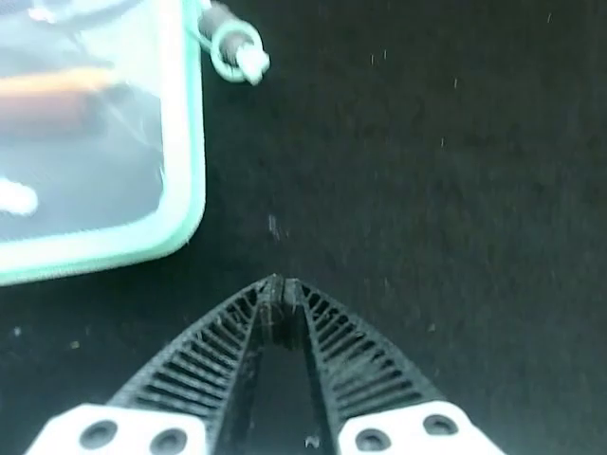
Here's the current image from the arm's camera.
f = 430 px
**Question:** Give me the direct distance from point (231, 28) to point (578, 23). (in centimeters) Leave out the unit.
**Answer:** 16.6

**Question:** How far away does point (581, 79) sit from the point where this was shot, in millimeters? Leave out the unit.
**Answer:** 194

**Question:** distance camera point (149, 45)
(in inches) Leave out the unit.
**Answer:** 8.1

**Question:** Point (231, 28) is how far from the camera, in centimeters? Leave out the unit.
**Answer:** 19.5

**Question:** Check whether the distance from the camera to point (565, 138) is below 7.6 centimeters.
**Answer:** nope

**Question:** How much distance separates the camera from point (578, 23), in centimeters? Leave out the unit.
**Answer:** 20.6

